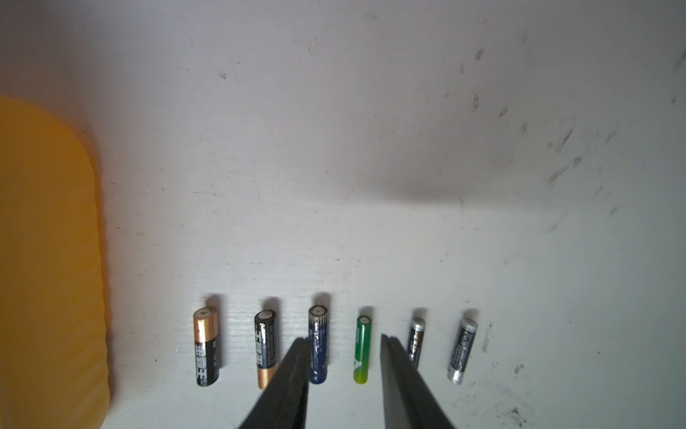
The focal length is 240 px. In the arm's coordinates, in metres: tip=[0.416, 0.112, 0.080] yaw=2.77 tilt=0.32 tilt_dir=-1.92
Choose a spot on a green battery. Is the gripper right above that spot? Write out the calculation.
Green battery: pixel (361, 349)
Going straight down, the gripper lands at: (344, 278)
Offset right in the image ≈ 0.012 m
Offset up in the image ≈ -0.044 m
Image right, in the arm's axes = (cos(yaw), sin(yaw)) = (cos(2.77), sin(2.77)) = (-0.932, 0.363)
Image up, in the arm's axes = (-sin(yaw), cos(yaw)) = (-0.363, -0.932)
Move = offset right × image right + offset up × image up = 0.012 × (-0.932, 0.363) + (-0.044) × (-0.363, -0.932) = (0.005, 0.045) m
New position = tip + move = (0.416, 0.112) + (0.005, 0.045) = (0.421, 0.157) m
Distance to move = √(0.005² + 0.045²) = 0.045 m
Lined up (within 0.02 m)? 0.045 ≥ 0.02, so no
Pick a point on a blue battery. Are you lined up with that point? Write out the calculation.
Blue battery: pixel (318, 349)
Going straight down, the gripper lands at: (344, 278)
Offset right in the image ≈ -0.017 m
Offset up in the image ≈ -0.042 m
Image right, in the arm's axes = (cos(yaw), sin(yaw)) = (cos(2.77), sin(2.77)) = (-0.932, 0.363)
Image up, in the arm's axes = (-sin(yaw), cos(yaw)) = (-0.363, -0.932)
Move = offset right × image right + offset up × image up = -0.017 × (-0.932, 0.363) + (-0.042) × (-0.363, -0.932) = (0.031, 0.033) m
New position = tip + move = (0.416, 0.112) + (0.031, 0.033) = (0.447, 0.145) m
Distance to move = √(0.031² + 0.033²) = 0.045 m
Lined up (within 0.02 m)? 0.045 ≥ 0.02, so no
